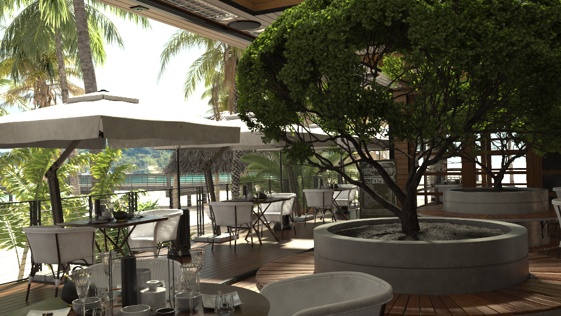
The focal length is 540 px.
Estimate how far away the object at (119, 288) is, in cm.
278.7
